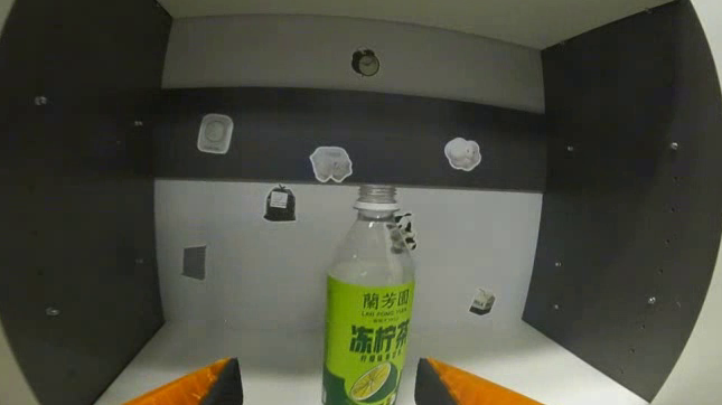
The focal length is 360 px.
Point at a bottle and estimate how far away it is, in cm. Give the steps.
Pixel: (373, 272)
Endpoints: (327, 303), (411, 307)
Span in pixels = √((411 − 327)² + (307 − 303)²) = 84 px
True span ≈ 5.7 cm
Depth = focal length × true span ÷ span in pixels = 360 × 5.7 ÷ 84 = 24.4 cm
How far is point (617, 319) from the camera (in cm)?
25.5
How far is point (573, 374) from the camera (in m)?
0.279
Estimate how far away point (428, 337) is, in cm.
40.7
